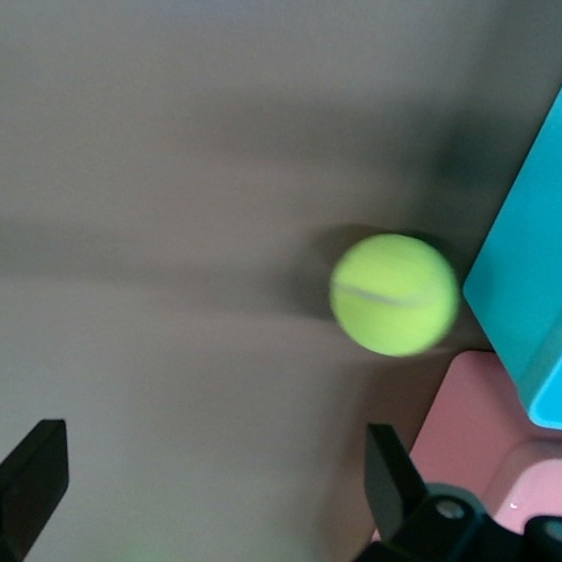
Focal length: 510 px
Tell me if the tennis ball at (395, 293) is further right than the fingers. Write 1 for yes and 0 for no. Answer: 1
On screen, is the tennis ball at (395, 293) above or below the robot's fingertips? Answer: above
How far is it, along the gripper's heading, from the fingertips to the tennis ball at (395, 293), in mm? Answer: 86 mm
